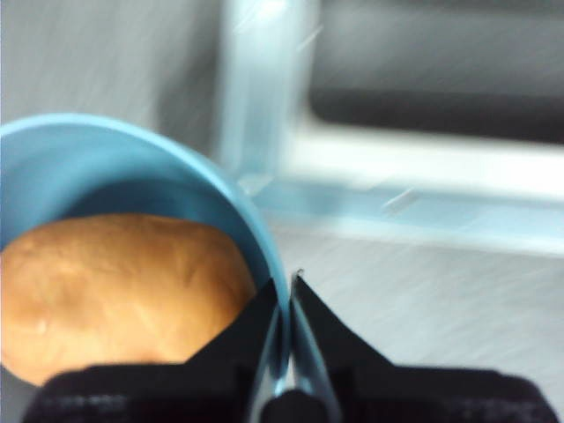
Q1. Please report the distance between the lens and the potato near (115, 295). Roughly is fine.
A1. Around 12cm.

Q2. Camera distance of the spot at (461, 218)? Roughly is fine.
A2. Maybe 21cm.

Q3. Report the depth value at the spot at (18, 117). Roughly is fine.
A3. Close to 23cm.

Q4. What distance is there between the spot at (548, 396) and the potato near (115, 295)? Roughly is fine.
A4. roughly 24cm

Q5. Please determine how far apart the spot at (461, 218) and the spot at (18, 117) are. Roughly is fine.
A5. Roughly 25cm.

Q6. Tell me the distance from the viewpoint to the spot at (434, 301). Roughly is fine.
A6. 22cm.

